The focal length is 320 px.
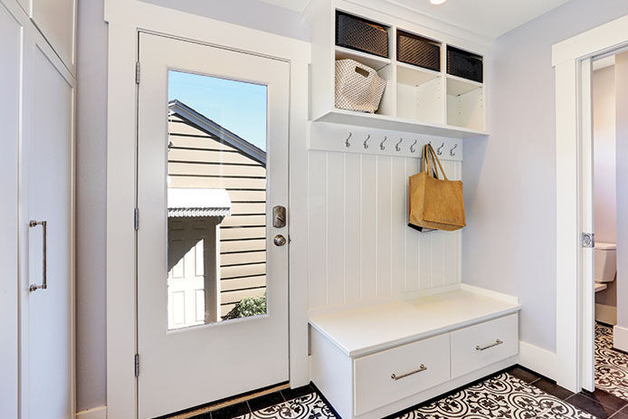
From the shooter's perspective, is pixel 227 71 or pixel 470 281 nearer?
pixel 227 71

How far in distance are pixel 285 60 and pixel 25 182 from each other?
1.37m

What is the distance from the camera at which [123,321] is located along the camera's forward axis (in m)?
1.53

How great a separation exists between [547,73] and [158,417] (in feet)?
9.56

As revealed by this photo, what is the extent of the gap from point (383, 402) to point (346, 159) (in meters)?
1.35

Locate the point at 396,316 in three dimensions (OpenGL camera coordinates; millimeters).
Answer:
(499, -644, -1935)

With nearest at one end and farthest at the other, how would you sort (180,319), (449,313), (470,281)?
(180,319)
(449,313)
(470,281)

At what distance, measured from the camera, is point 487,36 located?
2.21 metres

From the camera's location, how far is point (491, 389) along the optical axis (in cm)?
189

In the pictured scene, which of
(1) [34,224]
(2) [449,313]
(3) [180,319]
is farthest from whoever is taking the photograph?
(2) [449,313]

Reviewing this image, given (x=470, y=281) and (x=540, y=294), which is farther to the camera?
(x=470, y=281)

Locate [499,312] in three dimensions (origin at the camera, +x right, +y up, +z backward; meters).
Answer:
(1.16, -0.65, -2.01)

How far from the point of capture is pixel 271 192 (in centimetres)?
183

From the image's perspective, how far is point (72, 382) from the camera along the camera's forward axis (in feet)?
4.69

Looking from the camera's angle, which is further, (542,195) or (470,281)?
(470,281)

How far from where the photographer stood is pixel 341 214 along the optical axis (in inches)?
79.4

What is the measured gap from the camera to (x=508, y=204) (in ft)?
7.15

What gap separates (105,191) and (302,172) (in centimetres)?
100

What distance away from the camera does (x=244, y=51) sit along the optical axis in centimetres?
176

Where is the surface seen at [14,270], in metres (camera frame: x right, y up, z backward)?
(-0.87, -0.18, -0.94)

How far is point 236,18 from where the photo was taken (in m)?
1.74

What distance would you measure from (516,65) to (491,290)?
1541mm

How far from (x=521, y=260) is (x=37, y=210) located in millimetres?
2547
